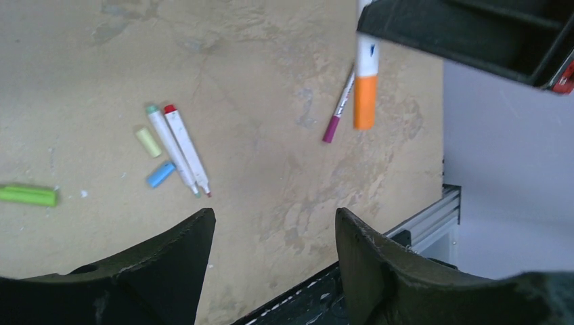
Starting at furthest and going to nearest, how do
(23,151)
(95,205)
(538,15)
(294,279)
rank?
(294,279) → (95,205) → (23,151) → (538,15)

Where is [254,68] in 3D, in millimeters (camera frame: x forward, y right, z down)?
(353, -44, -117)

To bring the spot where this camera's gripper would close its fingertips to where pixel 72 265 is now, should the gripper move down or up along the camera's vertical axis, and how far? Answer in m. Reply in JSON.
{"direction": "down", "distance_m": 0.073}

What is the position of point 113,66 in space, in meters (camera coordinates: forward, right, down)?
(0.273, -0.168, -0.094)

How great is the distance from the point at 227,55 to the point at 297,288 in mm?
350

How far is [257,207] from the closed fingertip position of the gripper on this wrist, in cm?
24.5

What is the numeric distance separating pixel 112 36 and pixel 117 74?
0.111 feet

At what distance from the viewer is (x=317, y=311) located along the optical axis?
48.0cm

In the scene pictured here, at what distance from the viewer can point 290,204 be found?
0.418 meters

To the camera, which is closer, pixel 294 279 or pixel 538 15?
pixel 538 15

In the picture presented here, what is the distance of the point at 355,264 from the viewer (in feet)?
0.348

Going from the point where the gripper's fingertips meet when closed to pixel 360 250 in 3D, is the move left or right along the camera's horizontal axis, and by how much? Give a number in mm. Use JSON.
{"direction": "right", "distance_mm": 31}

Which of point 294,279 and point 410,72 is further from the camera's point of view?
point 410,72

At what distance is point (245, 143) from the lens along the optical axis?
0.363 metres

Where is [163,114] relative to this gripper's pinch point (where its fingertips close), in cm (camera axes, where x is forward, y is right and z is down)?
(15.4, -12.6, -7.7)

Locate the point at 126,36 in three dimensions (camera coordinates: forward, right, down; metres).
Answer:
(0.275, -0.156, -0.123)

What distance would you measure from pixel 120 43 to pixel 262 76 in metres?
0.155

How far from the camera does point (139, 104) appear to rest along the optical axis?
29.0 centimetres

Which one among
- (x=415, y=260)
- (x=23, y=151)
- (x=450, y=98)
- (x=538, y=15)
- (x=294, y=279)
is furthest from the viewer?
(x=450, y=98)

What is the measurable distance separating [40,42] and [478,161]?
727 mm

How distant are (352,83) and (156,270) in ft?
1.330

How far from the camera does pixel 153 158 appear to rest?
0.995ft

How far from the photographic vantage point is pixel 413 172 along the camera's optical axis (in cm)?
57.8

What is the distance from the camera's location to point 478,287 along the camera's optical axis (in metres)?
0.043

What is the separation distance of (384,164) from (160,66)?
389 millimetres

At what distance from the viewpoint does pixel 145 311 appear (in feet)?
0.249

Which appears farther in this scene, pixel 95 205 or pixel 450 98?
pixel 450 98
